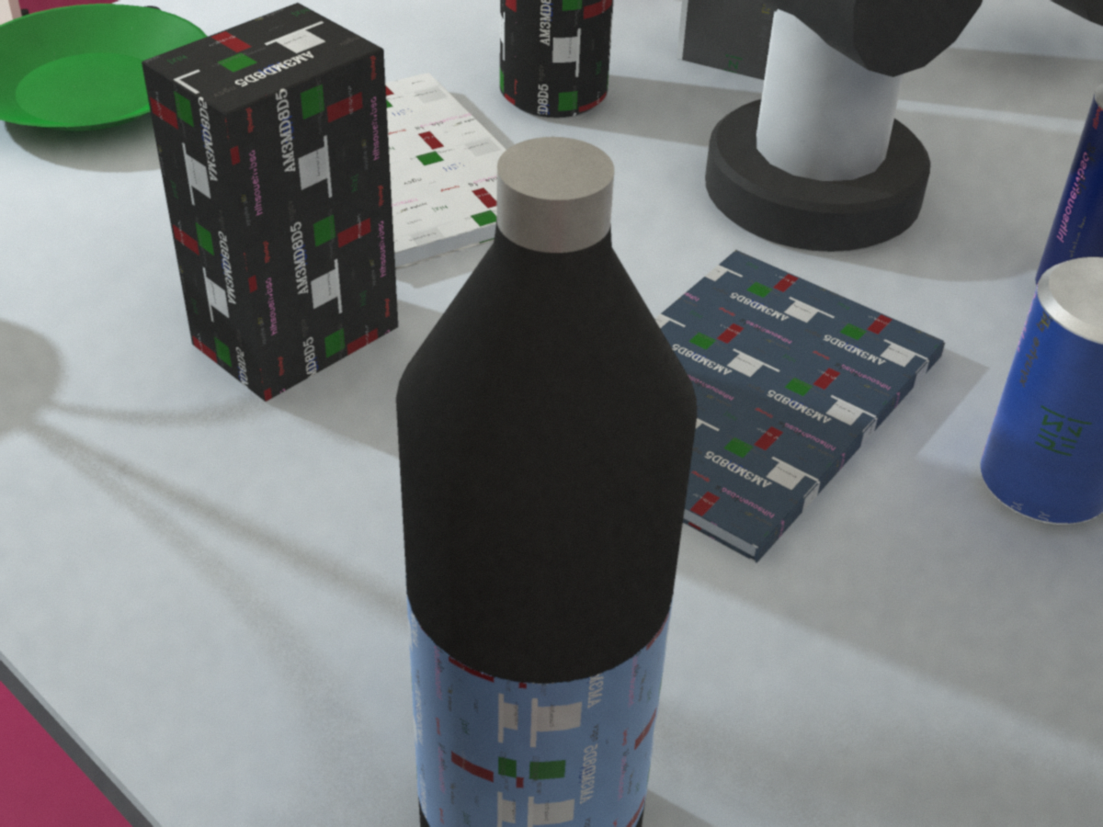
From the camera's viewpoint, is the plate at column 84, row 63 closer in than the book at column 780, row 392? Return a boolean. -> false
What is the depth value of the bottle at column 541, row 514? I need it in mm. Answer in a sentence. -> The camera is 381 millimetres from the bottle at column 541, row 514.
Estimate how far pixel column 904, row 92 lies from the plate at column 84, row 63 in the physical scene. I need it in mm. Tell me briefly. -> About 594 millimetres apart.
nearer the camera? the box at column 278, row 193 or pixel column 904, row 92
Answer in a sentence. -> The nearer one is the box at column 278, row 193.
